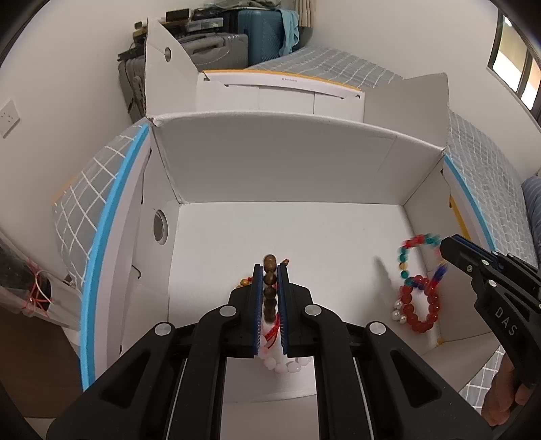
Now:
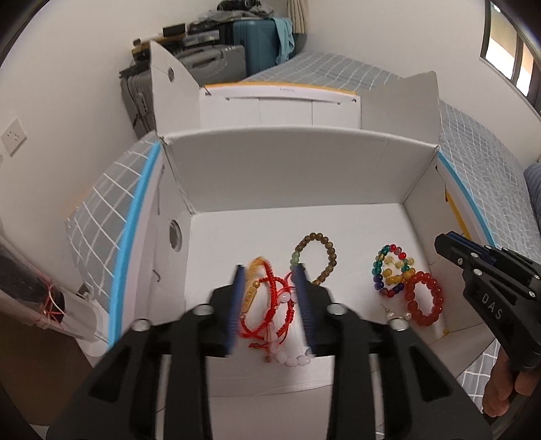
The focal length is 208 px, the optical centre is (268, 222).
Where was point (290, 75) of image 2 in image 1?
[293, 67]
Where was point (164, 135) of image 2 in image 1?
[153, 117]
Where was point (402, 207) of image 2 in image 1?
[402, 209]
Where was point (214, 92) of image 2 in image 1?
[212, 77]
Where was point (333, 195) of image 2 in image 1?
[332, 192]
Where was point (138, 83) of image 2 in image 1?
[136, 67]
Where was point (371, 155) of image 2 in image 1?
[376, 152]
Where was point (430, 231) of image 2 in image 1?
[430, 235]
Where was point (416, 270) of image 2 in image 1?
[414, 274]
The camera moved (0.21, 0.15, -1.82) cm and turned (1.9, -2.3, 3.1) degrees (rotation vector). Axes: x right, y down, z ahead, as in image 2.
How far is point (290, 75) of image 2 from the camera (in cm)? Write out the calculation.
Match in image 1: (293, 67)
Lens distortion: too large to triangulate
Estimated depth ≈ 67.0 cm
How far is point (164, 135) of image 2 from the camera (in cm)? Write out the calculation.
Match in image 1: (153, 117)
Lens distortion: too large to triangulate
Estimated depth ≈ 16.6 cm
